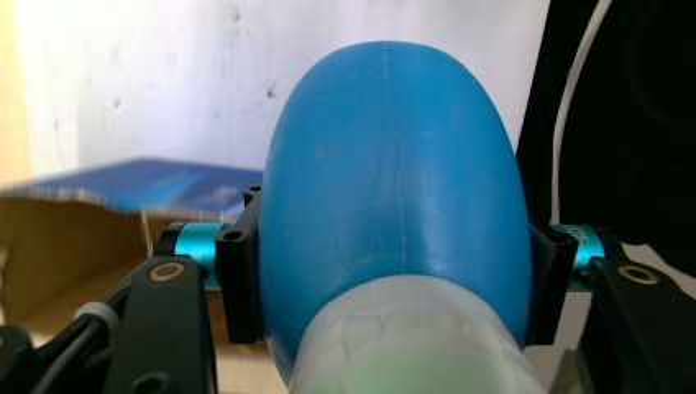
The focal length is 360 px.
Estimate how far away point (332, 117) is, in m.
0.08
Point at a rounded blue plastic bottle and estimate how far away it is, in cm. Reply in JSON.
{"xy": [393, 201], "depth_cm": 7.3}
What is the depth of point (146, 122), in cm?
35.7
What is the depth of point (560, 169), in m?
0.47
